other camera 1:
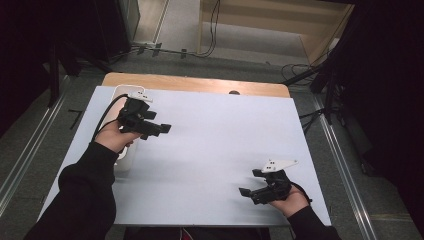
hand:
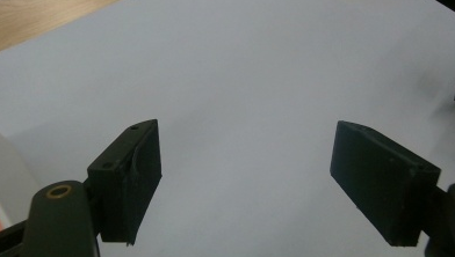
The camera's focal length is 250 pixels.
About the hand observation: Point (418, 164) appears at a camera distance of 70 mm.
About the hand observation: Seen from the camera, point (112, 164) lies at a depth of 69 mm.
